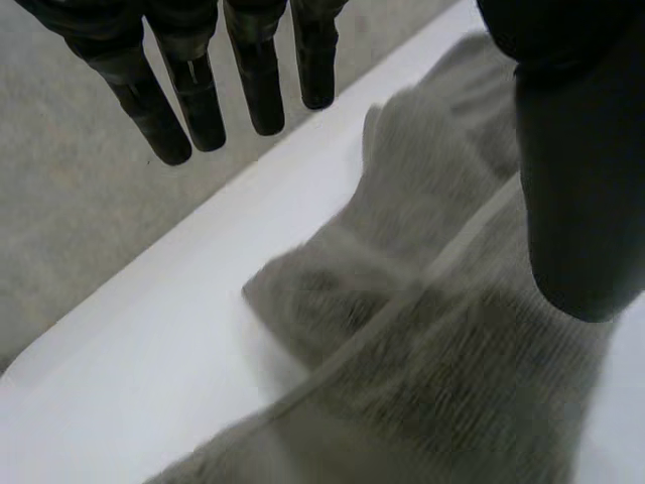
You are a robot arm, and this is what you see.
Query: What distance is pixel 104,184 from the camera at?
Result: 22.3 inches
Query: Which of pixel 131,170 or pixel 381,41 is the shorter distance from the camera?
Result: pixel 131,170
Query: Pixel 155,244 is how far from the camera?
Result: 23.9 inches
